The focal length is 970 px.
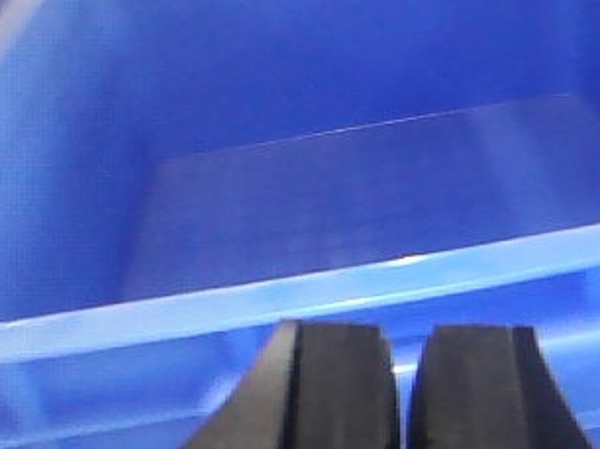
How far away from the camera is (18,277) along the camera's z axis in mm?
394

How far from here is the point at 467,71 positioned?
619 millimetres

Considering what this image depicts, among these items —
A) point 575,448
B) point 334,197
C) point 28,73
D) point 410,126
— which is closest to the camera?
point 575,448

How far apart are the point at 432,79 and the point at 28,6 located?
264 millimetres

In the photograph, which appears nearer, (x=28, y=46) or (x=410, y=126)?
(x=28, y=46)

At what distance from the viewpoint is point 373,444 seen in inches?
3.73

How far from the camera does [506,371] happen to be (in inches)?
3.98

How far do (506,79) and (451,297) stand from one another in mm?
426

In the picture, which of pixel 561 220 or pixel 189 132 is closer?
pixel 561 220

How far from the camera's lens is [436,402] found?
0.320 feet

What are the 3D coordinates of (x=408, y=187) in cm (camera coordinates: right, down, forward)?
(6.4, -2.2, 56.6)

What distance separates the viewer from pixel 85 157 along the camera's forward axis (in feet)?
1.669

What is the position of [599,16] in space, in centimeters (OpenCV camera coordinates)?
(17.2, -12.0, 54.2)

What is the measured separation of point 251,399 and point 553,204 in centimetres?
44.4

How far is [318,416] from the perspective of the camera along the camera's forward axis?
0.099m

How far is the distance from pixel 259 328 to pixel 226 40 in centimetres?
41.2

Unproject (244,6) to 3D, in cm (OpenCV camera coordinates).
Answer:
(-3.5, -13.6, 60.1)

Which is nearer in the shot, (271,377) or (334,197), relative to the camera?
(271,377)

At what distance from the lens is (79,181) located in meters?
0.491

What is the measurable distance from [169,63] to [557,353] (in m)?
0.439

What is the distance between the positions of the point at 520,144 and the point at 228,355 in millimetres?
389

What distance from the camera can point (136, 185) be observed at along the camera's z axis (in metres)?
0.601

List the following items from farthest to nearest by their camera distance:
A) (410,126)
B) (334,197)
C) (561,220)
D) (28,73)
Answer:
(410,126) → (334,197) → (561,220) → (28,73)
